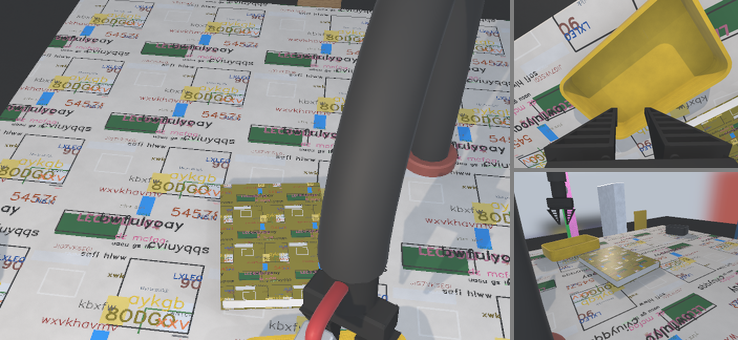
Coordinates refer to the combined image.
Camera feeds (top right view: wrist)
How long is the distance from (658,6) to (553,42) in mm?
151

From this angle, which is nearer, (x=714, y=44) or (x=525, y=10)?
(x=714, y=44)

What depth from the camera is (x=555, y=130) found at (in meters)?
0.291

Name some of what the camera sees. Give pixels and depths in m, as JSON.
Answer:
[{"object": "book", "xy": [725, 125], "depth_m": 0.256}, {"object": "tray", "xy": [649, 63], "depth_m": 0.227}]

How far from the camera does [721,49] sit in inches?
7.16

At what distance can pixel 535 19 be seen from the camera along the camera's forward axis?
35.69 inches

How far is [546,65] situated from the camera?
0.233m

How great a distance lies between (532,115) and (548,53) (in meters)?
0.128

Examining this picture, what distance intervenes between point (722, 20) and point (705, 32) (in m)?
0.038

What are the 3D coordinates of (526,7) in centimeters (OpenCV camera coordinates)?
(-57.5, -44.3, 87.7)

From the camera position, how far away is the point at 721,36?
0.697 ft

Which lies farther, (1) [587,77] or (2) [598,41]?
(1) [587,77]

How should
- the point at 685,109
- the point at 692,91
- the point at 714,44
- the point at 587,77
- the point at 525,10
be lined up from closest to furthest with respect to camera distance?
the point at 714,44
the point at 692,91
the point at 587,77
the point at 685,109
the point at 525,10

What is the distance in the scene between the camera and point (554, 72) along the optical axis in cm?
23.8

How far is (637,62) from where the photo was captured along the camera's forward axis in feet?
0.744

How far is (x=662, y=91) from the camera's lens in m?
0.247

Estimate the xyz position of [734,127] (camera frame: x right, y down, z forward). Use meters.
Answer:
(0.180, 0.073, 0.258)

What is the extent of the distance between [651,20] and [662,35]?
26mm
